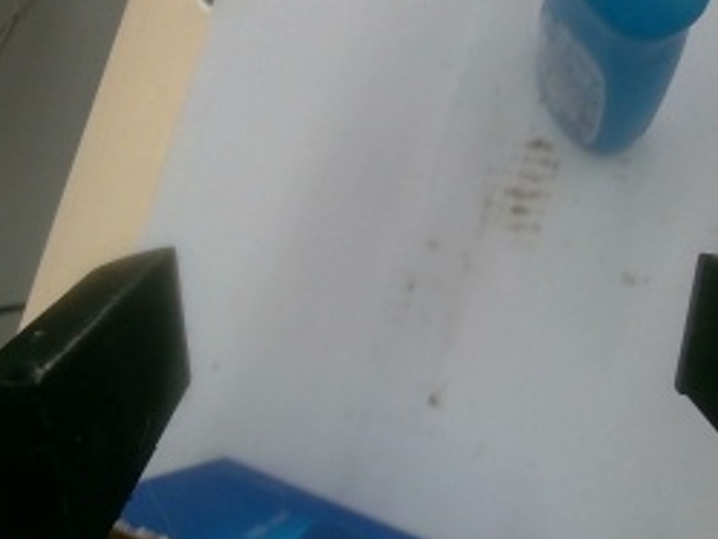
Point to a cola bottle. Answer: I can't spot any cola bottle.
Under 30 inches from the camera, the spot at (301,482)? Yes or no? Answer: Yes.
which of the spot at (367,50) and the spot at (653,64) does the camera see from farther away Answer: The spot at (367,50).
For this photo, is the spot at (4,110) or the bottle closer to the camera? Answer: The bottle.
